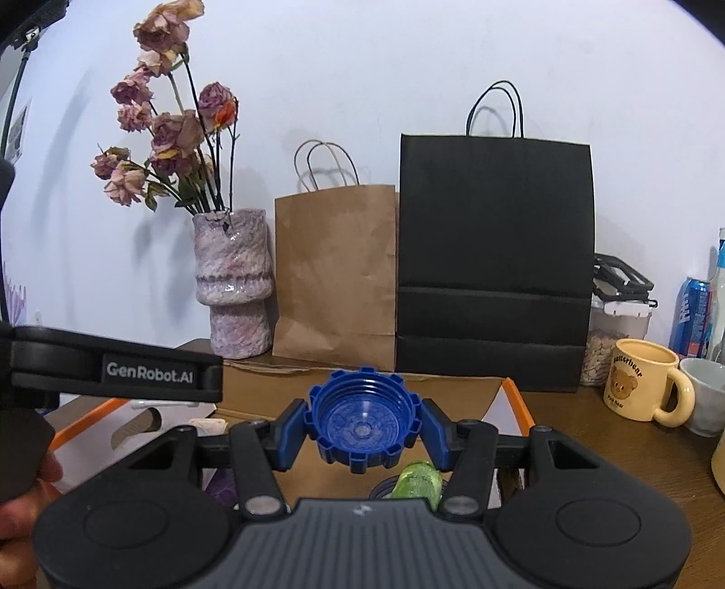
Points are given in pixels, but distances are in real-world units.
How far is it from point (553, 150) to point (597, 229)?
18.1 cm

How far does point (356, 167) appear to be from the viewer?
1.654 ft

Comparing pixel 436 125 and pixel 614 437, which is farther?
pixel 436 125

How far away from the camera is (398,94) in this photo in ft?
1.475

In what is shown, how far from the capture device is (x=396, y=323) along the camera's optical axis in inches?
18.28

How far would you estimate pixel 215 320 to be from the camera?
52.1cm

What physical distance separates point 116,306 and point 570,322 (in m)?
1.034

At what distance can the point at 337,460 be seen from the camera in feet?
0.417

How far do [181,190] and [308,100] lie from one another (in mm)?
268

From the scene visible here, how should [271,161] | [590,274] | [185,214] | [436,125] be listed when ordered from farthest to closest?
[185,214] → [271,161] → [436,125] → [590,274]

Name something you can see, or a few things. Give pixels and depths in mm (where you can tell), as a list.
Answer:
- blue ridged cap [362,423]: 142 mm
- yellow bear mug [643,385]: 286 mm
- green bottle [418,482]: 201 mm
- white cup [707,394]

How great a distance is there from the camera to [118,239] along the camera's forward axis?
69.6 cm

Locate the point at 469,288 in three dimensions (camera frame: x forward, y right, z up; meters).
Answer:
(0.402, 0.131, 0.048)

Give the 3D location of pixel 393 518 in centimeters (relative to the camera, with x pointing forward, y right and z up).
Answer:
(5.3, 0.5, -3.4)

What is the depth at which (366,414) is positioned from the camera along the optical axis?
0.145 metres

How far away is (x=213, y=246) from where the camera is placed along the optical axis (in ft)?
1.535

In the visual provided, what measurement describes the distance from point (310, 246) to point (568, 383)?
1.390 ft

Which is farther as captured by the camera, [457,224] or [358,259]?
[358,259]
